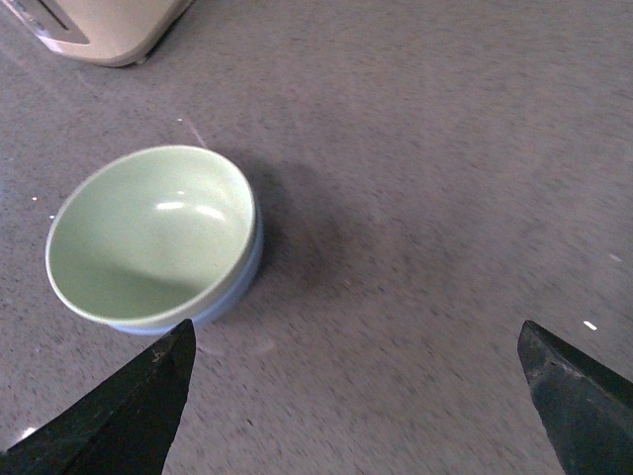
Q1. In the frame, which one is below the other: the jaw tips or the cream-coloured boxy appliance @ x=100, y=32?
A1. The jaw tips

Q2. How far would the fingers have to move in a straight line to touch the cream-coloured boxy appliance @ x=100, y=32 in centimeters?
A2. About 43.4 centimetres

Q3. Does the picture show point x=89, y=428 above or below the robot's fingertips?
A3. Below

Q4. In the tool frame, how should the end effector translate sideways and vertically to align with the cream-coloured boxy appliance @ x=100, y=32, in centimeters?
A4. Left 22.6 centimetres, then up 5.6 centimetres

